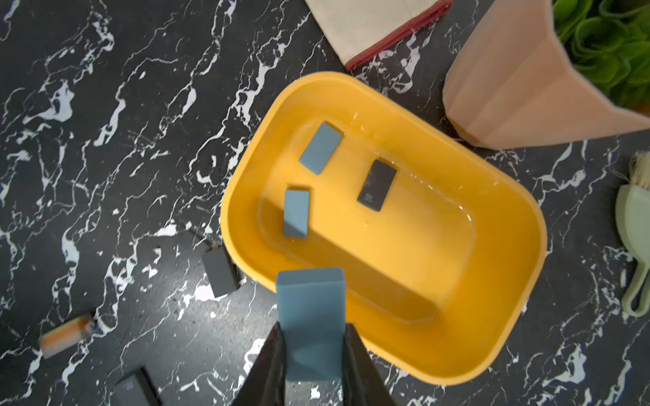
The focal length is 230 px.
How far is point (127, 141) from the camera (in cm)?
23.3
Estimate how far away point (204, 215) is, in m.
0.236
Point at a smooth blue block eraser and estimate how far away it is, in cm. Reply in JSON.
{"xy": [310, 289], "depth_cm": 8.0}
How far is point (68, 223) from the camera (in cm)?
23.0
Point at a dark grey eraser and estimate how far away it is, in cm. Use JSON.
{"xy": [134, 392], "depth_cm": 22.3}
